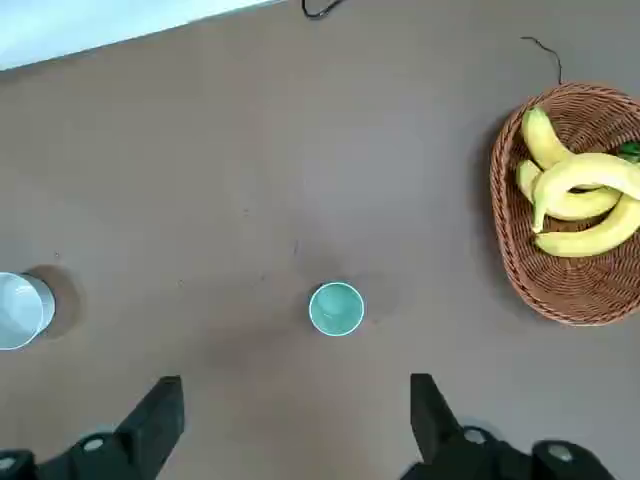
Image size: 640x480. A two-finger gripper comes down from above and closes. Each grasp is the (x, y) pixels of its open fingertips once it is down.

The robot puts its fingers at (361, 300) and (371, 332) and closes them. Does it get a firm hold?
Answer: No

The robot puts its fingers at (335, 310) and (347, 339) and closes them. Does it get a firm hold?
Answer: Yes

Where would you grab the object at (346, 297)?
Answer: [[308, 318], [367, 307]]

